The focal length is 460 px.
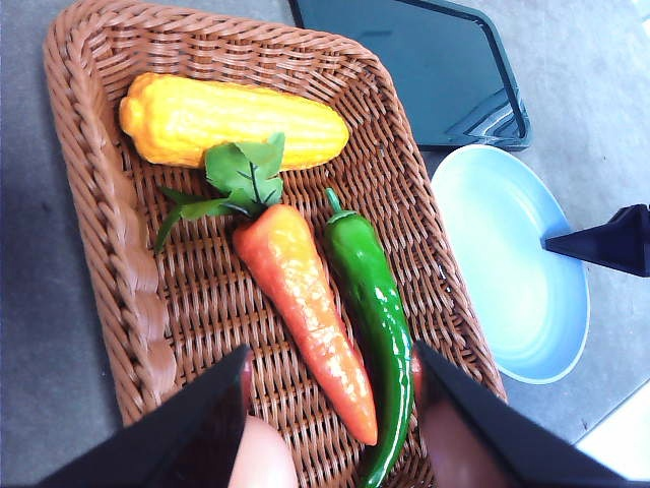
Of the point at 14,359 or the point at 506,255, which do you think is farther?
the point at 506,255

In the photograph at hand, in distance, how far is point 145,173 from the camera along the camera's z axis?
248 mm

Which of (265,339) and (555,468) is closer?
(555,468)

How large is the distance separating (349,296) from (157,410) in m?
0.200

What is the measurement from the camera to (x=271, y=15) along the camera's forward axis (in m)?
0.352

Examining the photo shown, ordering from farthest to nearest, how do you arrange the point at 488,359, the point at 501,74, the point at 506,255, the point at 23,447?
the point at 501,74
the point at 506,255
the point at 488,359
the point at 23,447

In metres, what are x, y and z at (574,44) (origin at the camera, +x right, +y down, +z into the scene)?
(0.335, -0.282, 0.657)

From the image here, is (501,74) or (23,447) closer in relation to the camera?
(23,447)

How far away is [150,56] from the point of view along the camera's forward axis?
9.21 inches

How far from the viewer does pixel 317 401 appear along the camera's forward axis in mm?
263

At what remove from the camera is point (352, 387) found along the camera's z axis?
25.2cm

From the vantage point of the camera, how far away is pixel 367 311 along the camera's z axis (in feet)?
0.908

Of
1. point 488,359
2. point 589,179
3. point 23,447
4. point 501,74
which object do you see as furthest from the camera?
point 589,179

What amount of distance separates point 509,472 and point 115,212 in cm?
16.4

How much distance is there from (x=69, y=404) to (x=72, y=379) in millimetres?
11

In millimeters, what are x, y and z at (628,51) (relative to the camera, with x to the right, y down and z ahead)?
(487, -323, 777)

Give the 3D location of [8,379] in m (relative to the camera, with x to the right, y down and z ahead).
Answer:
(-0.142, 0.059, 0.199)

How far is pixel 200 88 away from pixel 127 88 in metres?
0.041

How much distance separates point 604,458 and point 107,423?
41.1 cm

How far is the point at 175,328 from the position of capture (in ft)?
0.759

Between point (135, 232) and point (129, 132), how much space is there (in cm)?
4.9

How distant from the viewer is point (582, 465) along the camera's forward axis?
0.071 metres

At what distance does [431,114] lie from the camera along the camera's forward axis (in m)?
0.416
